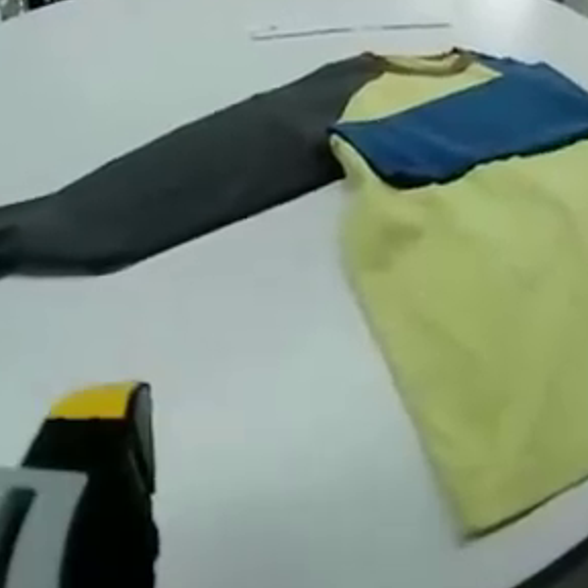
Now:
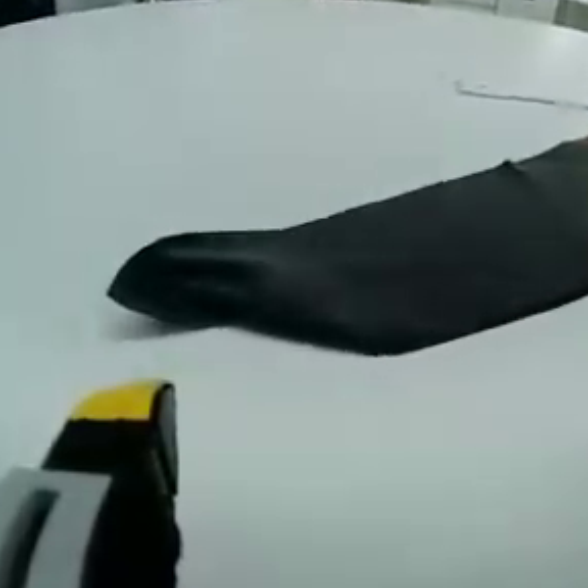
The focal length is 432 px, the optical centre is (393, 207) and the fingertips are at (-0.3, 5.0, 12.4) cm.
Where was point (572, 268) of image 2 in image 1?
[292, 171]
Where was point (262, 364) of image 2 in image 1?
[29, 298]
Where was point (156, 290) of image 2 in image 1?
out of view
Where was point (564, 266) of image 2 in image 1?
[283, 170]
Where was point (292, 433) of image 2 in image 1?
[43, 344]
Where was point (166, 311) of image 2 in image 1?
out of view
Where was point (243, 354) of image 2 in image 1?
[18, 295]
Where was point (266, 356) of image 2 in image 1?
[34, 293]
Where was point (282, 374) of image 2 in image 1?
[41, 302]
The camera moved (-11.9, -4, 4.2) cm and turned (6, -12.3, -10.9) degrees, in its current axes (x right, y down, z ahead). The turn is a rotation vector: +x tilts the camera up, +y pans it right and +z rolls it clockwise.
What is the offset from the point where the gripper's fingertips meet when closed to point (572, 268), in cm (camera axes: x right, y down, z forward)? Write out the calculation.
In image 1: (292, 171)
Lens distortion: too large to triangulate
Depth: about 26.6 cm
Right of the camera: about 11.8 cm
Down from the camera: about 4.0 cm
From the fingertips = (right, down, depth) - fingertips = (11.8, 4.0, 26.6) - (-0.3, 5.0, 12.4) = (12.1, -1.0, 14.2) cm
Between the fingers? no
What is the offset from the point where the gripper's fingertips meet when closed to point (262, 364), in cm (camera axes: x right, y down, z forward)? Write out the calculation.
In image 1: (29, 298)
Lens distortion: too large to triangulate
Depth: about 18.9 cm
Right of the camera: about -6.3 cm
Down from the camera: about 7.5 cm
From the fingertips = (right, down, depth) - fingertips = (-6.3, 7.5, 18.9) - (-0.3, 5.0, 12.4) = (-6.0, 2.5, 6.5) cm
Between the fingers? no
